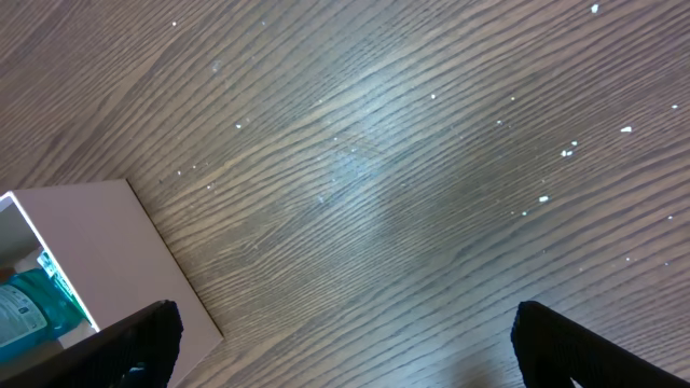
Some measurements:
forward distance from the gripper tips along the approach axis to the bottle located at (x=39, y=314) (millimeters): 178
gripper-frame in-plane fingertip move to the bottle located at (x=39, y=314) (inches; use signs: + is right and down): (-11.4, 6.7)
